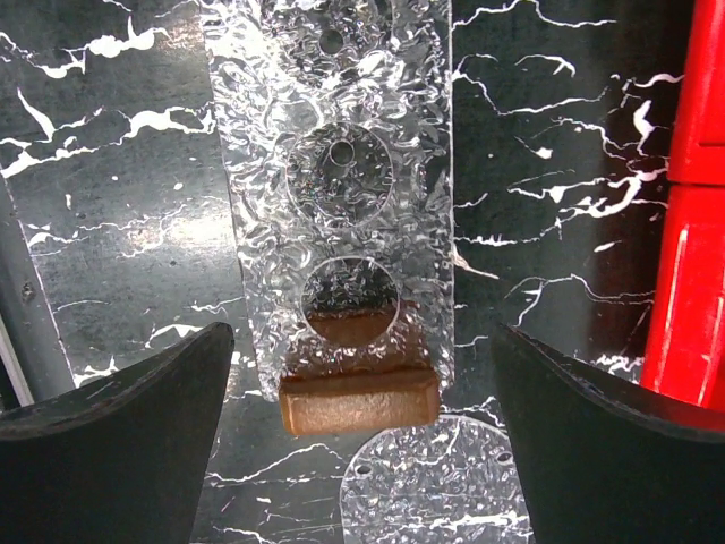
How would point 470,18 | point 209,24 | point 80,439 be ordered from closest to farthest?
point 80,439 < point 209,24 < point 470,18

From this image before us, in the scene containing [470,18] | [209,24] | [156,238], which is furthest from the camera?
[156,238]

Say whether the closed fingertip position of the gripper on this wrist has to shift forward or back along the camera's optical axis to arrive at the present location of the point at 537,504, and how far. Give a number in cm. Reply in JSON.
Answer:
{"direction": "back", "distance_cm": 4.0}

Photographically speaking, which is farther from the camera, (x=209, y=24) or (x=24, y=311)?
(x=24, y=311)

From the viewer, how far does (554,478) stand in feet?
0.325

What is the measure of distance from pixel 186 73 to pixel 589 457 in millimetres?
209

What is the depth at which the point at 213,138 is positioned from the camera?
0.675 feet

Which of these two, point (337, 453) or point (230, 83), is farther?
point (337, 453)

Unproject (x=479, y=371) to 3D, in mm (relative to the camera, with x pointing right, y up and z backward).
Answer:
(63, -53, -248)

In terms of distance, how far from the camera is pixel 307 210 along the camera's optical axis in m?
0.149

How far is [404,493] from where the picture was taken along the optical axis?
273 mm

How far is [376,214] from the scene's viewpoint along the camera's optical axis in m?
0.149

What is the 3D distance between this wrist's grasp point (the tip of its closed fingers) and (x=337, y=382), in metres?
0.026

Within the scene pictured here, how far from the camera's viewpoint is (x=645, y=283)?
0.234 m

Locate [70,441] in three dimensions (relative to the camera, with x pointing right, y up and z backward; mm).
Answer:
(-45, -25, -67)

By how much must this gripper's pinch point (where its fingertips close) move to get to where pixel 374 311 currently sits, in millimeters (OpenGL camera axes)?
(4, 7, -11)

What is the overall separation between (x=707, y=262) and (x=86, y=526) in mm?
227

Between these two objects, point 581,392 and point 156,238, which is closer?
point 581,392

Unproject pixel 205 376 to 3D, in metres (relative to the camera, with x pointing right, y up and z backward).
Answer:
(-0.045, -0.028, -0.123)

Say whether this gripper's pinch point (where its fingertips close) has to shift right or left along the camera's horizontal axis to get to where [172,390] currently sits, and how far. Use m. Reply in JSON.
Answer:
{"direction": "left", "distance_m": 0.043}

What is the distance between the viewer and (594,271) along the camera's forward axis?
0.231m

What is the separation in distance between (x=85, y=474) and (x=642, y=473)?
88mm

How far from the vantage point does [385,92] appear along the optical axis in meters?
0.136

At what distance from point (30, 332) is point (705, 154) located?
0.331m

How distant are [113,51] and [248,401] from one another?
0.185m

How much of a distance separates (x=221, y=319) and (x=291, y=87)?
13.8 centimetres

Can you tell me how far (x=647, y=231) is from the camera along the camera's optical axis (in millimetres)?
225
